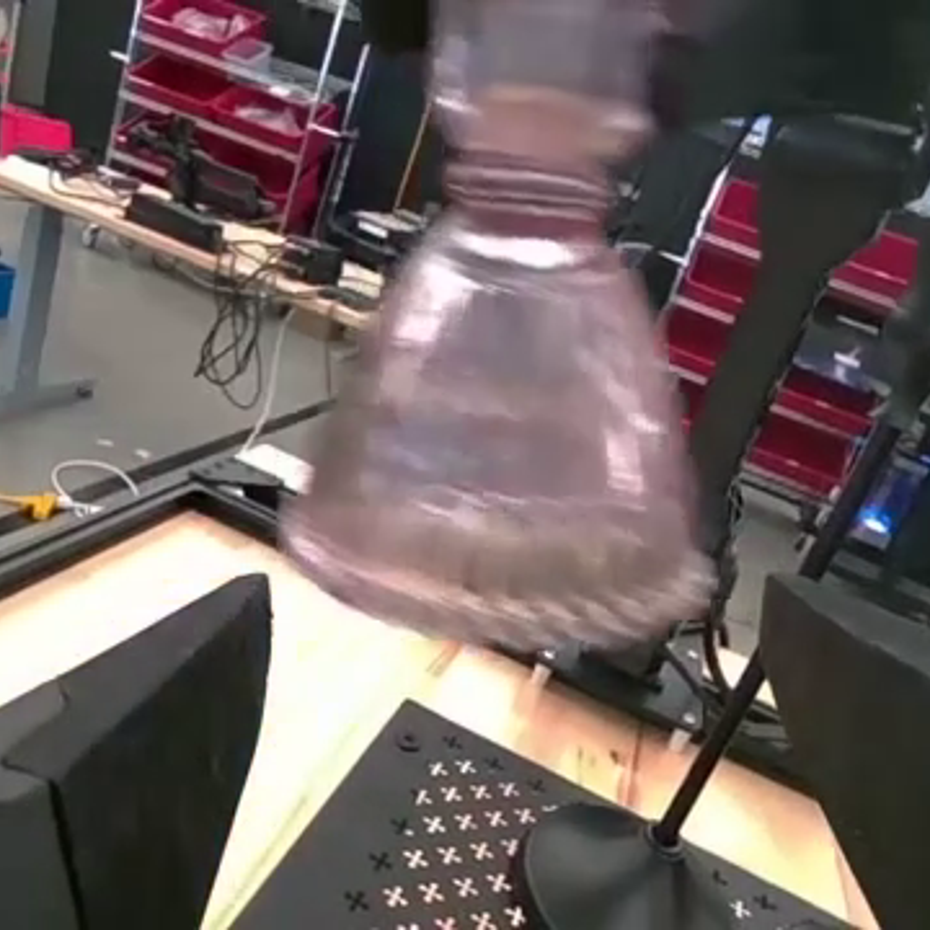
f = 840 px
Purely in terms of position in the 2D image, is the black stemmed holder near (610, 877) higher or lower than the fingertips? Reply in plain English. In the 2D image, the black stemmed holder near (610, 877) appears lower than the fingertips.
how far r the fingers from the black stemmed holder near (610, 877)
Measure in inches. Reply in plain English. 6.5 inches away.
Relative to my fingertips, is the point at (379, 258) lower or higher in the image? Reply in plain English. In the image, the point at (379, 258) appears higher than the fingertips.
